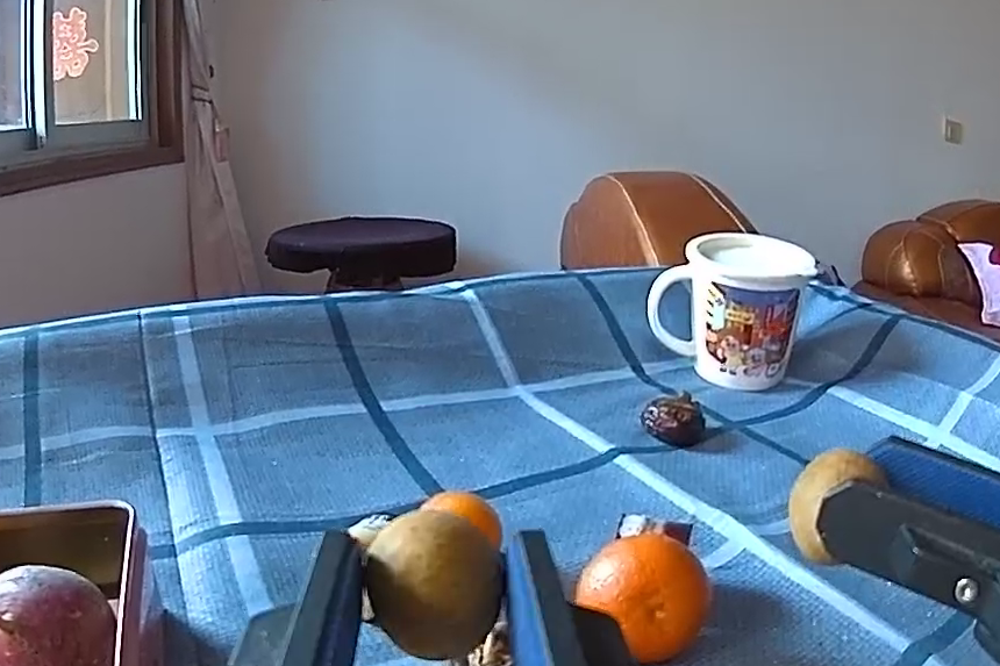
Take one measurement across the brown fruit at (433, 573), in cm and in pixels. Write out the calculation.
Physical size ≈ 2.6 cm
Opposite edges: (433, 510), (433, 658)
Apparent size = 658 - 510 = 148 px
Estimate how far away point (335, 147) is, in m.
2.52
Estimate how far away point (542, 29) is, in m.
2.29
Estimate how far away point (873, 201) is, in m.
2.33
